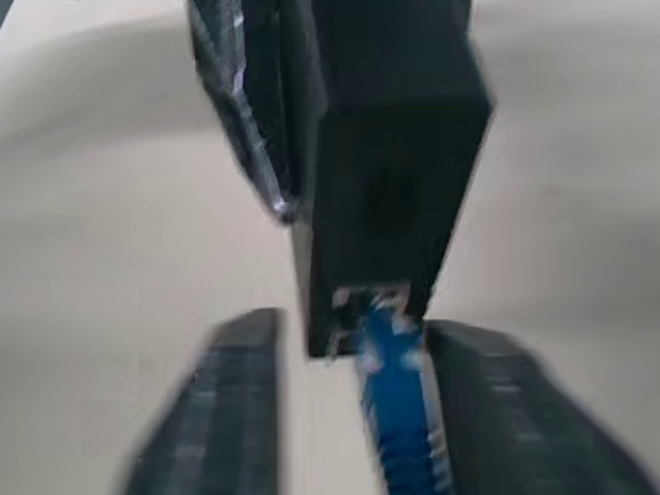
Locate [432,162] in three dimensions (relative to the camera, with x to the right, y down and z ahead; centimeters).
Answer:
(1.2, -1.0, 8.2)

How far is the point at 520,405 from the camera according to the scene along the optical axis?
0.07 m

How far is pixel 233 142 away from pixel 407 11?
31 millimetres

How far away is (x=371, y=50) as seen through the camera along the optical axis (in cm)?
7.9

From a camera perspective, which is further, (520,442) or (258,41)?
(258,41)

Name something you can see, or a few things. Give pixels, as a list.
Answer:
- blue Ethernet cable (401, 419)

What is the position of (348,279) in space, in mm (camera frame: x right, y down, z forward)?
(2, 4, 96)

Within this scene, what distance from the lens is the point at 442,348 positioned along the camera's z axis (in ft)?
0.32

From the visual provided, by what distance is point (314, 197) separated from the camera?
84 mm

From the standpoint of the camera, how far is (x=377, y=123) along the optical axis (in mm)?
77

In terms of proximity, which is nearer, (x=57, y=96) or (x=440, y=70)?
(x=440, y=70)

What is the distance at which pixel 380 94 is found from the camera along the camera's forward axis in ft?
0.25

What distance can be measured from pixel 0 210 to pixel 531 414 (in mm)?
240

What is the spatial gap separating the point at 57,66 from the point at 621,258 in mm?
247

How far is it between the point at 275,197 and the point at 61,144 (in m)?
0.21

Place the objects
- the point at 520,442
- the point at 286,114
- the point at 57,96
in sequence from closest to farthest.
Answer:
the point at 520,442 < the point at 286,114 < the point at 57,96

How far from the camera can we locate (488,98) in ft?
0.25

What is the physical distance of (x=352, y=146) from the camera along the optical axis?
79 millimetres
